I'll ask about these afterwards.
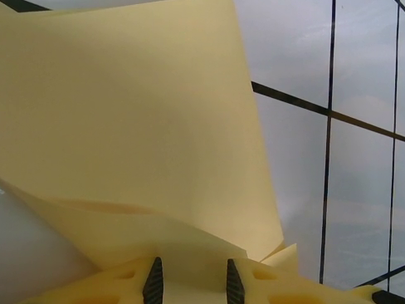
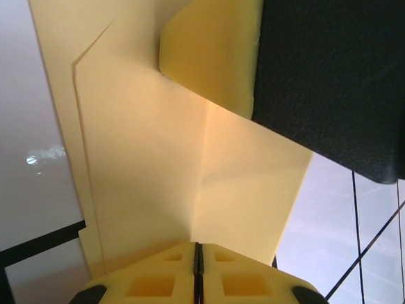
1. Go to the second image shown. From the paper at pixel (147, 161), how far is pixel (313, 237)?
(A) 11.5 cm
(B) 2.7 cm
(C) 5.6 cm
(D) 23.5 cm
(A)
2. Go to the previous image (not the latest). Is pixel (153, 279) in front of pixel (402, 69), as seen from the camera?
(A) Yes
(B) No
(A)
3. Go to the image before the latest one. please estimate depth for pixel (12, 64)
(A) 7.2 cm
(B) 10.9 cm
(A)
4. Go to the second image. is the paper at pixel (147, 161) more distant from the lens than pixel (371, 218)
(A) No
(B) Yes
(A)
